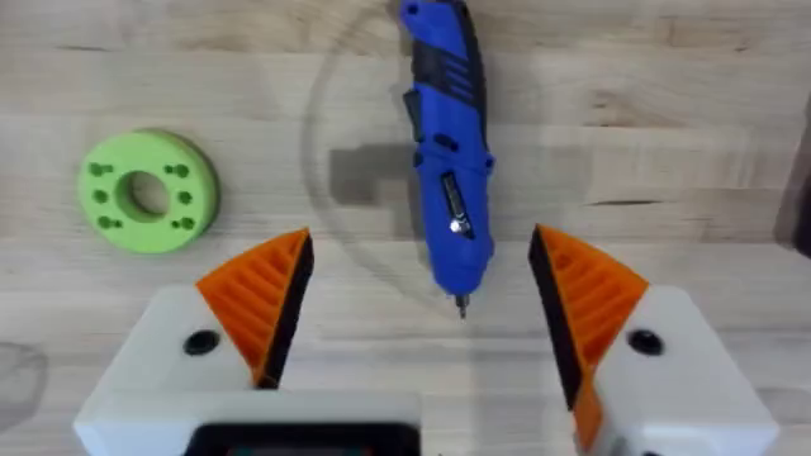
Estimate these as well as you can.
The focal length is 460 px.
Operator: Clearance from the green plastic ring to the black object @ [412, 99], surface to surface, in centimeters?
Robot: 14.5
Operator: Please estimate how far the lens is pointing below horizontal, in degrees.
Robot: 71
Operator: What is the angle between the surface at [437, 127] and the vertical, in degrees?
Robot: 71
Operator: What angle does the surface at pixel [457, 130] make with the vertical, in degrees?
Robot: 83
